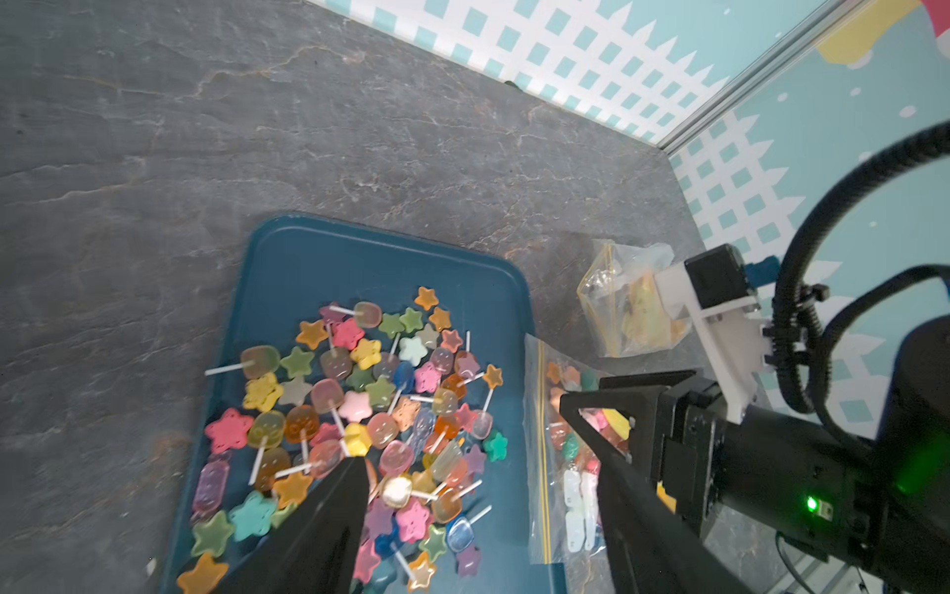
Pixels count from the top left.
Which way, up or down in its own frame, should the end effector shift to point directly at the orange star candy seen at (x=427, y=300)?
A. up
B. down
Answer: B.
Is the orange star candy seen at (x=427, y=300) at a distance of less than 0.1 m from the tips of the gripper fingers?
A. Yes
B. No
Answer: B.
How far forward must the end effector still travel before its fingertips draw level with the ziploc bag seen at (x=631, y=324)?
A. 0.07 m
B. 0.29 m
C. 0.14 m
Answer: B.
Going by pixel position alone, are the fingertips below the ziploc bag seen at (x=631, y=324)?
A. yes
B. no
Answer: A.
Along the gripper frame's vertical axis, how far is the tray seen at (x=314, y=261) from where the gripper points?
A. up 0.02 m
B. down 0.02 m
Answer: B.
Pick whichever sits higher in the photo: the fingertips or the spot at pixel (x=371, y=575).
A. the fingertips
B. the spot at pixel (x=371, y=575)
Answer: A.
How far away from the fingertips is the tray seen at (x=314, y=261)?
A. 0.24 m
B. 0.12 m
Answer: A.
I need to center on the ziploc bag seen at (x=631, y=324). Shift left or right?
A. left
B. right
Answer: B.
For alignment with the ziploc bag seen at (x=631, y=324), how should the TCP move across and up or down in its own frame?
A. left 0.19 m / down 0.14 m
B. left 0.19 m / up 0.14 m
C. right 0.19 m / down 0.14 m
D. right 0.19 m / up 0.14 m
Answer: C.
